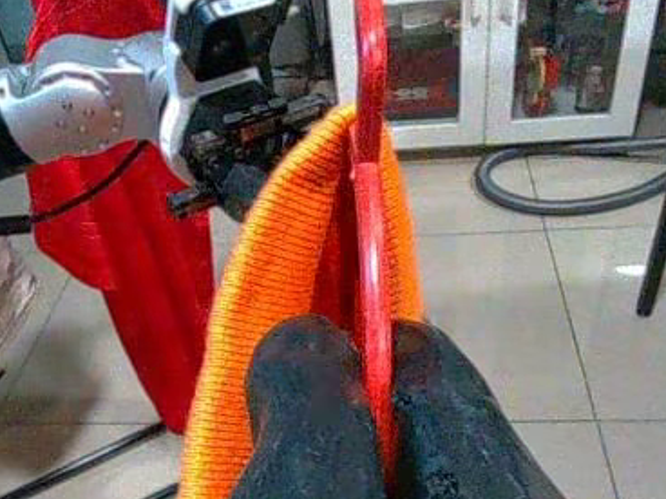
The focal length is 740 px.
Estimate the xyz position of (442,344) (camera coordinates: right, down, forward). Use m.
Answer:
(0.013, 0.011, 0.087)

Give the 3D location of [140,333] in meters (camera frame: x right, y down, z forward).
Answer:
(-0.281, 0.122, 1.043)

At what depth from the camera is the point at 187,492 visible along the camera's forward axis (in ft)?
0.371

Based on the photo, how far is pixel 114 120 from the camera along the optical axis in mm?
409

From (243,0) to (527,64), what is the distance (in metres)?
1.462

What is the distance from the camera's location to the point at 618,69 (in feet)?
5.356

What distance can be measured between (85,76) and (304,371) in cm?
36.0

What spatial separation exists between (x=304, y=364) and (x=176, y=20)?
29.7cm

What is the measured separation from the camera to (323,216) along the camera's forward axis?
0.116 metres

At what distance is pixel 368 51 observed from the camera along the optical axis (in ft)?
0.324

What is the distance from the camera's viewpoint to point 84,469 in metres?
1.179

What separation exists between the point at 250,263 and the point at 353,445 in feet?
0.176

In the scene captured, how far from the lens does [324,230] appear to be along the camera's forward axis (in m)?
0.117

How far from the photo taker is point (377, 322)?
80 millimetres

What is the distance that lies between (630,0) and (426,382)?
166.5 cm

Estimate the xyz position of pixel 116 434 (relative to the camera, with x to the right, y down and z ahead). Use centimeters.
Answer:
(-38.2, 32.6, 124.9)

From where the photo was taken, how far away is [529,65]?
66.15 inches
